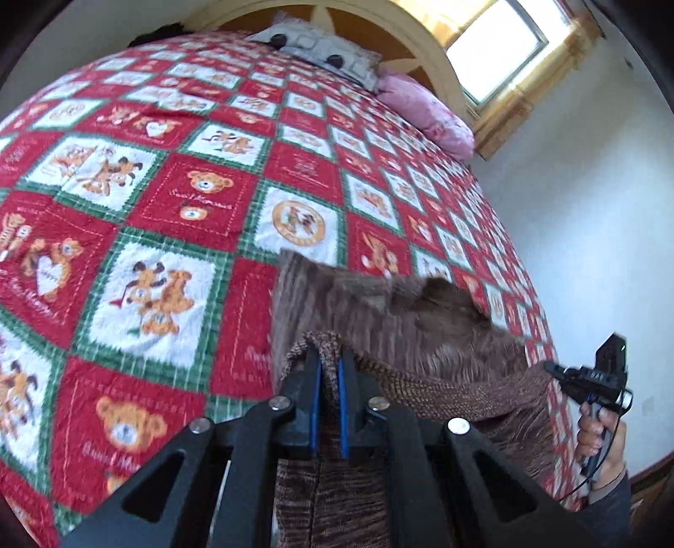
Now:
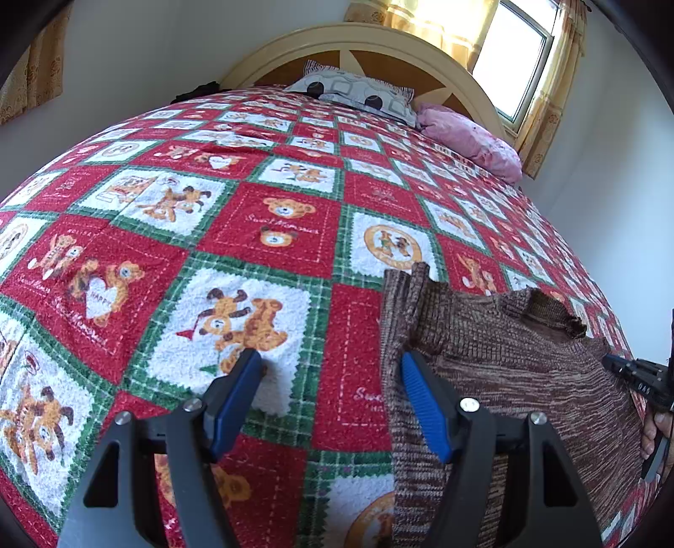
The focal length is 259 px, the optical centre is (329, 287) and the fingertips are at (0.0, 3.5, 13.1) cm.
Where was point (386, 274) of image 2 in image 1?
[282, 253]
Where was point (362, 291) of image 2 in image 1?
[259, 265]
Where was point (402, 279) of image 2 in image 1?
[295, 259]
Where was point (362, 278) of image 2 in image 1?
[262, 253]
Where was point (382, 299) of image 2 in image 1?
[277, 273]
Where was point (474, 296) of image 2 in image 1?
[369, 276]
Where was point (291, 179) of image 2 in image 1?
[217, 150]
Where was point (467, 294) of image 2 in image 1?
[362, 274]
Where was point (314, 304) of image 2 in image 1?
[218, 275]
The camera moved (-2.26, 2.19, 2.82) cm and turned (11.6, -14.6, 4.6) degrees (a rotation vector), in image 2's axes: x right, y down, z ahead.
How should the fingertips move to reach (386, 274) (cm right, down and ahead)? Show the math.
Match in image 1: (282, 253)
Lens distortion: small
With the camera's turn undone = (282, 253) rotated by (-11.6, 14.6, -4.6) degrees = (348, 307)
Disparity in x = 348 - 386 = -38 px
Pixels from centre = 348 - 329 = 19 px
Depth = (focal length × move right - pixels from centre × move ahead) / disparity = (259 × (-2.26) - 19 × 2.82) / (-38) = (-585.34 - 53.58) / (-38) = -638.92 / (-38) = 16.8 cm
Right of the camera = (x - centre x) × depth / focal length = (386 - 329) × 16.8 / 259 = 3.7 cm
Down from the camera = (y - centre y) × depth / focal length = (274 - 287) × 16.8 / 259 = -0.8 cm
From the fingertips = (right, down, depth) - fingertips = (3.7, -0.8, 16.8) - (0.0, 3.5, 13.1) = (3.7, -4.3, 3.7) cm
Between the fingers? no
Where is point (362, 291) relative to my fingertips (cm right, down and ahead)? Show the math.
Match in image 1: (259, 265)
Lens distortion: small
With the camera's turn undone = (259, 265) rotated by (-11.6, 14.6, -4.6) degrees = (327, 321)
Disparity in x = 327 - 362 = -35 px
Pixels from centre = 327 - 329 = -2 px
Depth = (focal length × move right - pixels from centre × move ahead) / disparity = (259 × (-2.26) - (-2) × 2.82) / (-35) = (-585.34 - (-5.64)) / (-35) = -579.7 / (-35) = 16.6 cm
Right of the camera = (x - centre x) × depth / focal length = (362 - 329) × 16.6 / 259 = 2.1 cm
Down from the camera = (y - centre y) × depth / focal length = (291 - 287) × 16.6 / 259 = 0.3 cm
From the fingertips = (right, down, depth) - fingertips = (2.1, 0.3, 16.6) - (0.0, 3.5, 13.1) = (2.1, -3.2, 3.5) cm
Between the fingers? no
